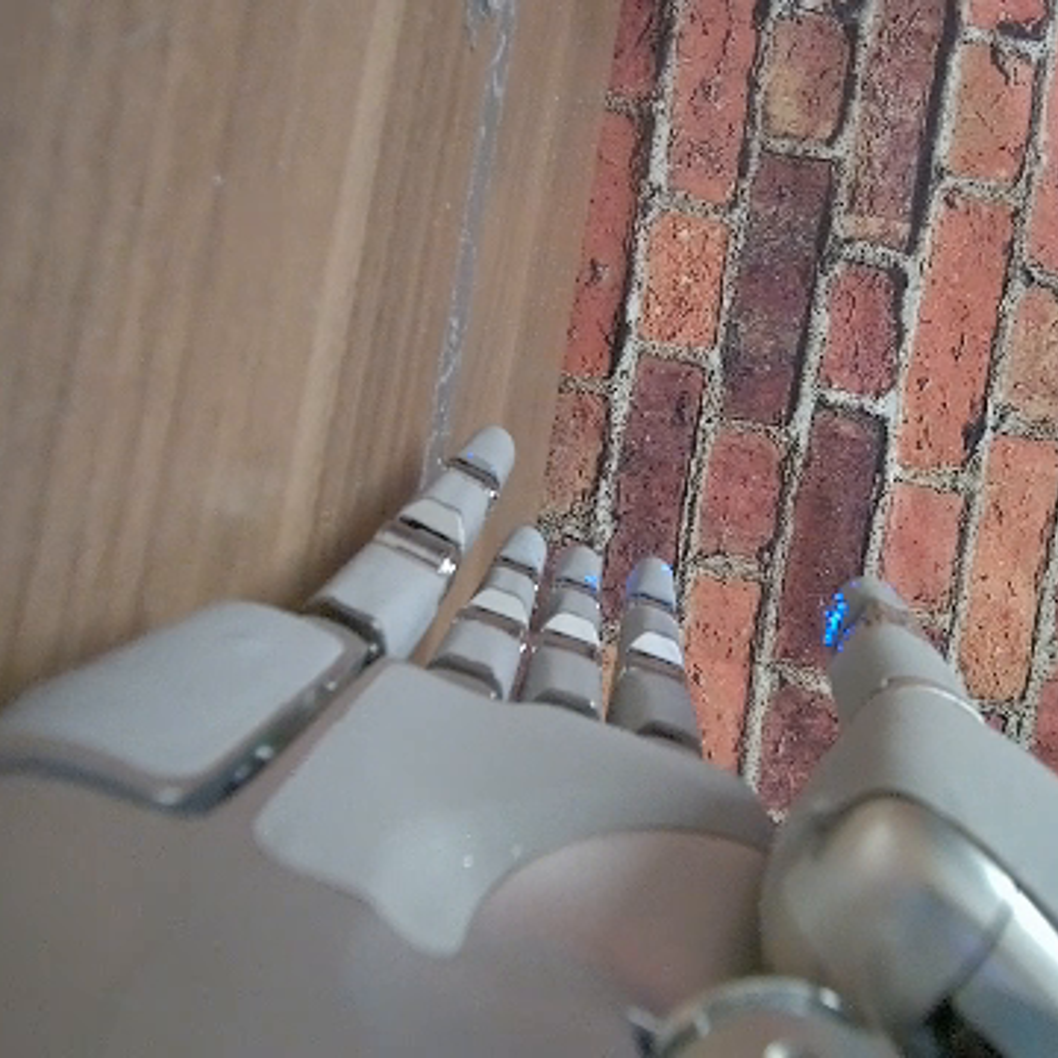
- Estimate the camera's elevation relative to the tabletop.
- The camera is at 6.4 centimetres.
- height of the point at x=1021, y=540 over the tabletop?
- Its height is 35.5 centimetres.
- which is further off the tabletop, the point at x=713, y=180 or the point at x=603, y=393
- It's the point at x=713, y=180.
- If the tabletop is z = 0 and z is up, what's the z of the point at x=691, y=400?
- It's 9.5 centimetres up.
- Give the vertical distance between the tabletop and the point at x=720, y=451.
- Its height is 12.3 centimetres.
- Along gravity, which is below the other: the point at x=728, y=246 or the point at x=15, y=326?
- The point at x=15, y=326 is lower.
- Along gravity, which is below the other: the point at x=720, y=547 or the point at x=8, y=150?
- It's the point at x=8, y=150.
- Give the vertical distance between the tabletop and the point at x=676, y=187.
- Its height is 5.9 centimetres.
